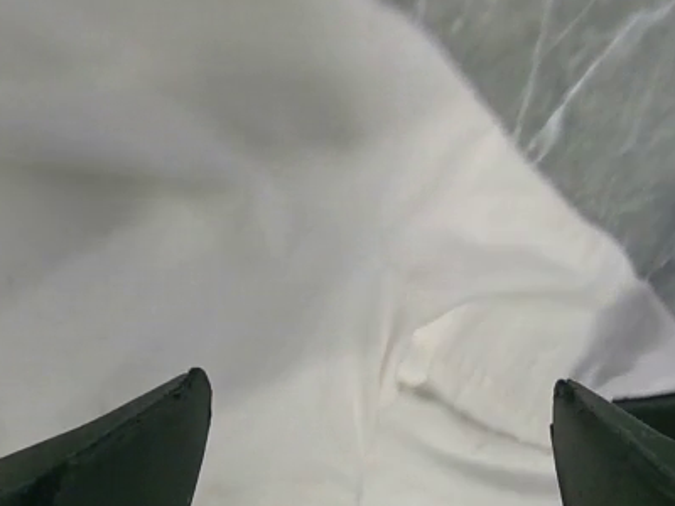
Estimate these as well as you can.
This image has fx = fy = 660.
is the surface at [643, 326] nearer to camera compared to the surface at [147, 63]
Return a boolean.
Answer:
false
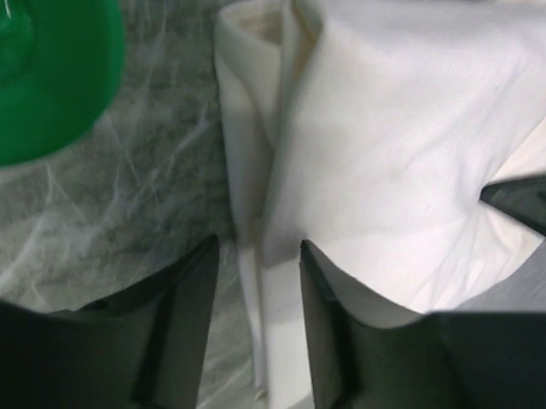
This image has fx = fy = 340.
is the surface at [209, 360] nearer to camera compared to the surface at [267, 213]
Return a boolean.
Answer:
false
